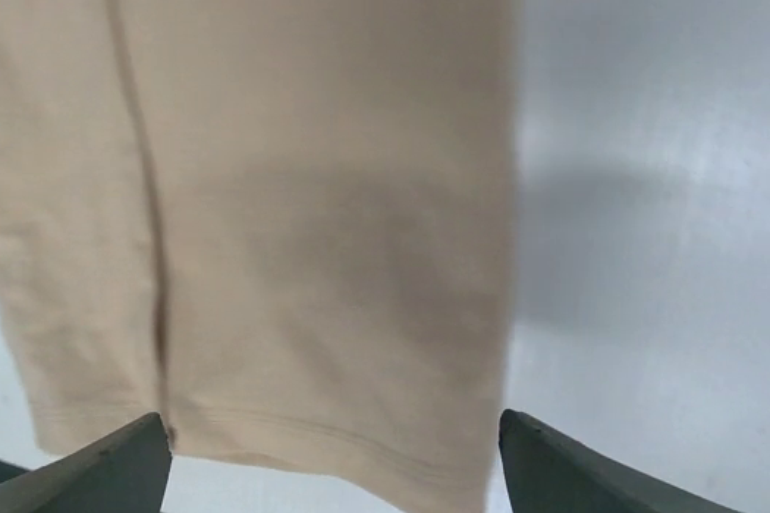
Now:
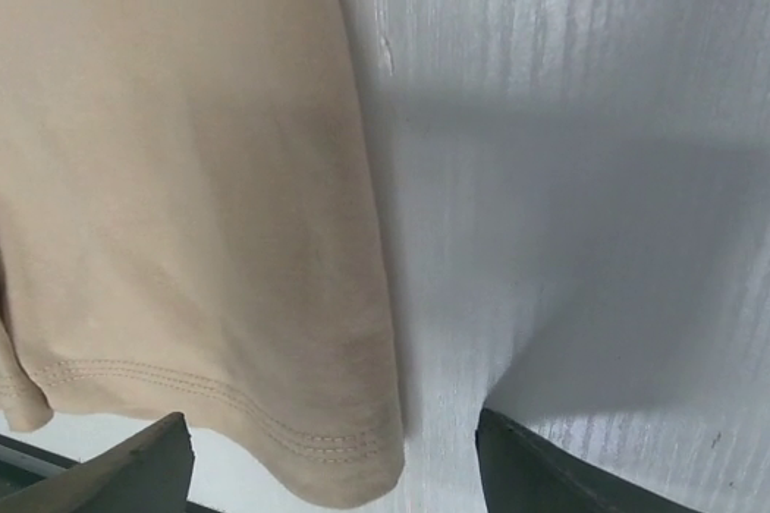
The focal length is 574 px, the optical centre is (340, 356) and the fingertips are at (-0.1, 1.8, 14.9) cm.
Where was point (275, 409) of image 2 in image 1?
[403, 451]
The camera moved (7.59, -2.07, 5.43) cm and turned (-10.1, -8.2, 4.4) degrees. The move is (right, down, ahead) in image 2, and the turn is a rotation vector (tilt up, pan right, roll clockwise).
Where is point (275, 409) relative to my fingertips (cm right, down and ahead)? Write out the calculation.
Match in image 1: (403, 451)
Lens distortion: small
With the camera's turn undone = (403, 451) rotated by (10.1, 8.2, -4.4) degrees = (490, 342)
Disparity in x = 490 - 275 = 215 px
Pixels from centre = 490 - 340 = 150 px
Depth = (focal length * move right - pixels from centre * move ahead) / disparity = (574 * 7.59 - 150 * 5.43) / 215 = (4356.66 - 814.5) / 215 = 3542.16 / 215 = 16.5 cm
Right of the camera = (x - centre x) * depth / focal length = (275 - 340) * 16.5 / 574 = -1.9 cm
Down from the camera = (y - centre y) * depth / focal length = (409 - 356) * 16.5 / 574 = 1.5 cm
Offset = (right, down, depth) - fingertips = (-1.9, 1.5, 16.5) - (-0.1, 1.8, 14.9) = (-1.8, -0.3, 1.6) cm
Would the fingertips close on that exact spot? maybe
